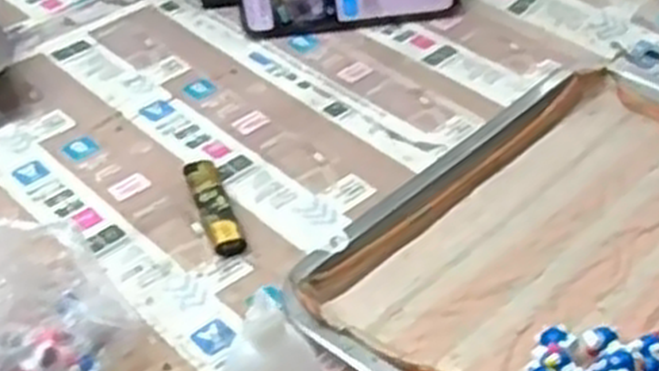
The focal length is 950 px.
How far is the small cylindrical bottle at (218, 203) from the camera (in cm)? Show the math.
Edge pixels: (197, 160), (233, 257)
Actual span ~ 6.2 cm
Span in the image = sqrt((233 - 197)**2 + (257 - 160)**2) = 103 px
Depth = focal length * actual span / span in the image = 950 * 6.2 / 103 = 57.2 cm
